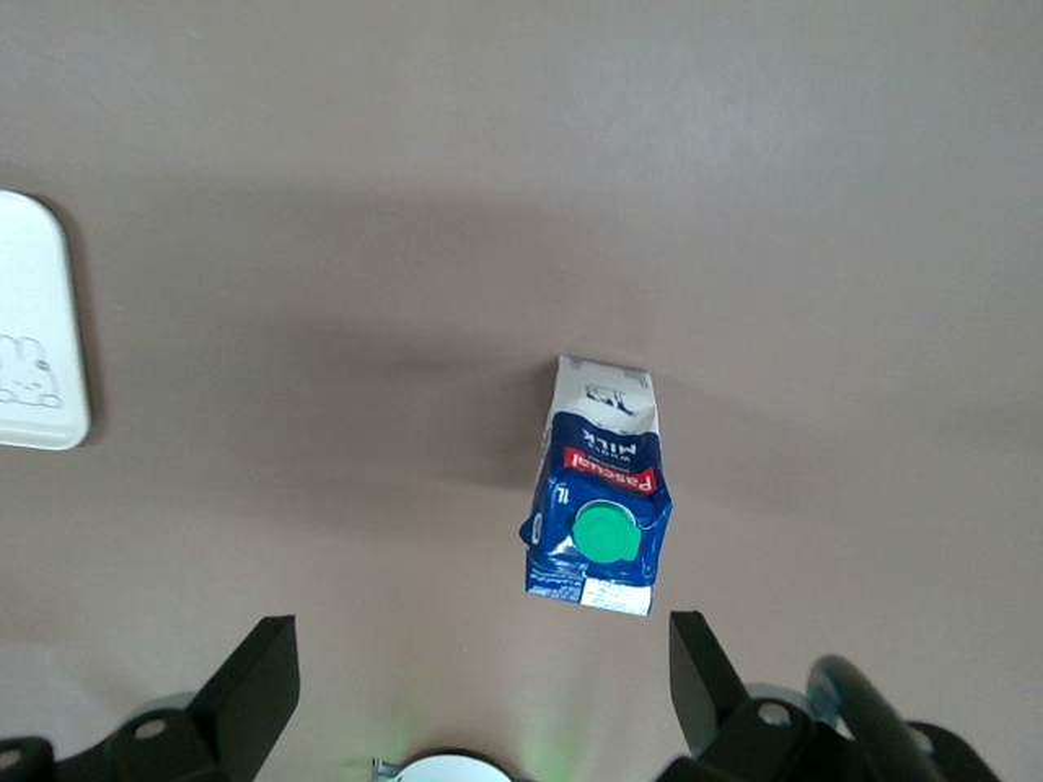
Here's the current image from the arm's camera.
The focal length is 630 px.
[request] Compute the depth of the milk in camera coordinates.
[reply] Its depth is about 13.4 in.
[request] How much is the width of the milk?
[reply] Approximately 2.9 in.
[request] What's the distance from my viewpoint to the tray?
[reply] I'd estimate 20.6 in.
